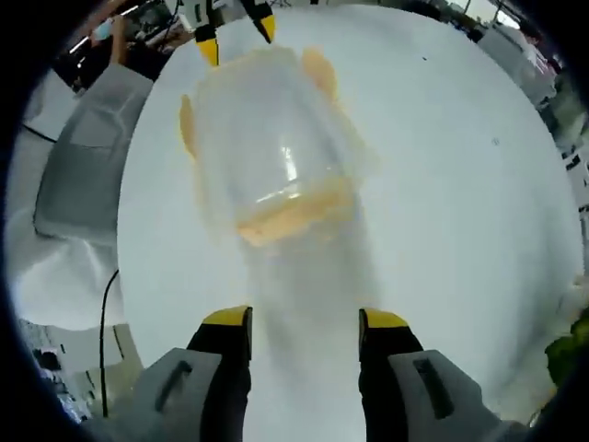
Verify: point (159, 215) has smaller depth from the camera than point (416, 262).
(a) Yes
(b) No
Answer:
b
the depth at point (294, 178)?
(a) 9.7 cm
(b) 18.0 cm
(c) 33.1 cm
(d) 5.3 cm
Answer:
b
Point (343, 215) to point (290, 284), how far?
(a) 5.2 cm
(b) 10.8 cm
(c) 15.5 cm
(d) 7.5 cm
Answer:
d
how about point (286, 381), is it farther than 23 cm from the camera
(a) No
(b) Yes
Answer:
a
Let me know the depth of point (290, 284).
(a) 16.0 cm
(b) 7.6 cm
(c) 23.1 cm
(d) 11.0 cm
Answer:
a
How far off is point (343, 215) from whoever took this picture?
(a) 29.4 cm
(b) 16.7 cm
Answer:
b
